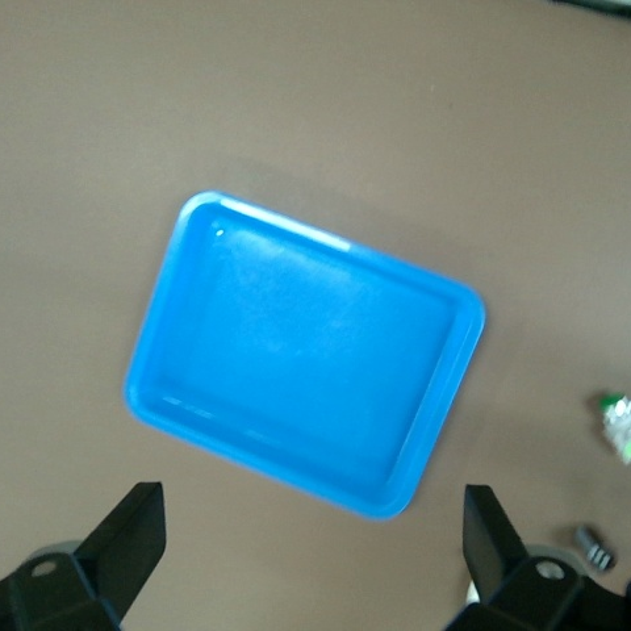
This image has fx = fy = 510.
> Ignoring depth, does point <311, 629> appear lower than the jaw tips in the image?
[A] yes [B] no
[A] yes
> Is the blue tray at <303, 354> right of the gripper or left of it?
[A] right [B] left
[B] left
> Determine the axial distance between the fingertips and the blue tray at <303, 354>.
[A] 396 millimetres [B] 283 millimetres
[A] 396 millimetres
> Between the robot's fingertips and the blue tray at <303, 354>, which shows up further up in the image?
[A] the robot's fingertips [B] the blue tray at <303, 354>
[B] the blue tray at <303, 354>
